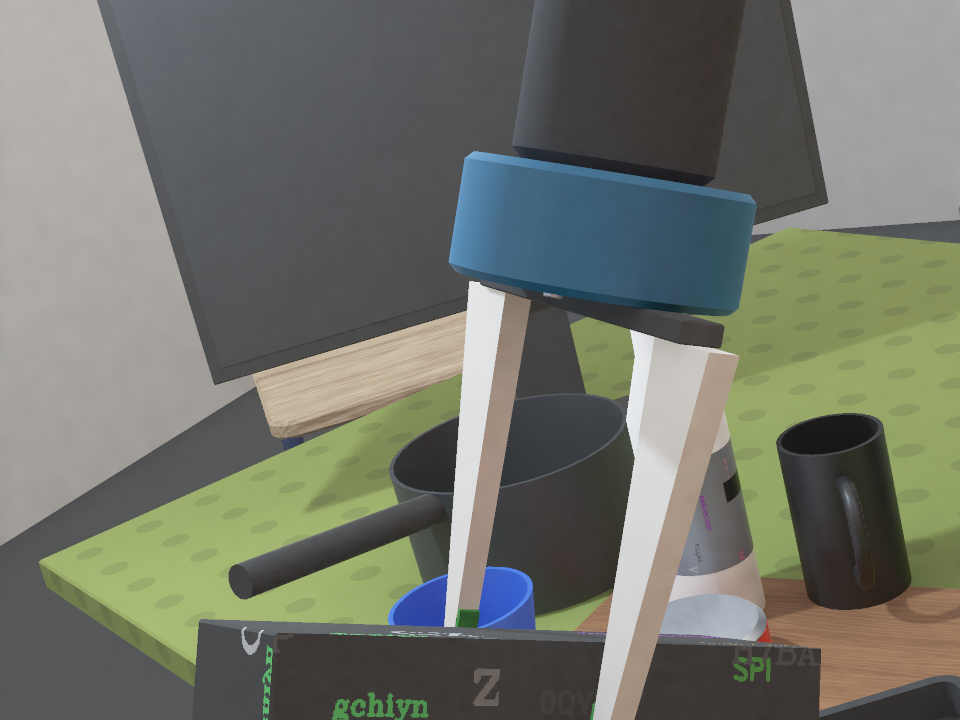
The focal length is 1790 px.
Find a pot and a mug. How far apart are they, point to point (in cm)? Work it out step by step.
Pot: pixel (530, 518), depth ≈ 116.9 cm
Mug: pixel (844, 511), depth ≈ 107.3 cm
Difference in the image plane ≈ 18.6 cm
Depth difference = 116.9 − 107.3 = 9.6 cm
Distance = √(difference in the image plane² + depth difference²) = √(18.6² + 9.6²) = 20.9 cm
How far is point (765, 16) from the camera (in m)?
1.38
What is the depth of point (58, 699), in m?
3.07
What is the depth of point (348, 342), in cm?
137.9
